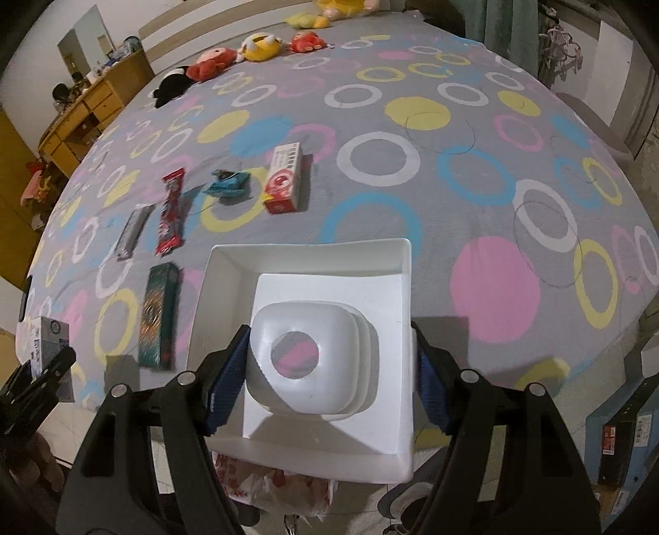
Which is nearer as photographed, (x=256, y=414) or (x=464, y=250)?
(x=256, y=414)

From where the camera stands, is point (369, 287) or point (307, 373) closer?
point (307, 373)

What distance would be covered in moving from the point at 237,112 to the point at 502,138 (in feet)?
1.590

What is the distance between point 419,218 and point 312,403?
20.5 centimetres

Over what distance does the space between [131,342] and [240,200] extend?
223mm

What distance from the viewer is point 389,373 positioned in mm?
109

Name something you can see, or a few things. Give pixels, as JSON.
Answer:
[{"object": "bag", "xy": [280, 486]}]

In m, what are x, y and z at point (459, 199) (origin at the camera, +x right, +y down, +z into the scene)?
(0.142, -0.071, 0.244)

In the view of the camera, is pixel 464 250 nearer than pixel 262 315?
No

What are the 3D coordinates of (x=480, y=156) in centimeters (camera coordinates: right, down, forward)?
(20.0, -14.3, 27.1)

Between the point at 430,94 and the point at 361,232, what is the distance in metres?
0.341

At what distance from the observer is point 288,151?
0.951ft

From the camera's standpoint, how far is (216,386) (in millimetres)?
70

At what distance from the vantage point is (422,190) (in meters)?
0.257

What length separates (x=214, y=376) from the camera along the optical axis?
0.074 m

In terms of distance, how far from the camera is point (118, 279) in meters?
0.271

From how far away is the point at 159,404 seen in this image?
6.0cm

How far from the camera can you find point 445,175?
264 millimetres
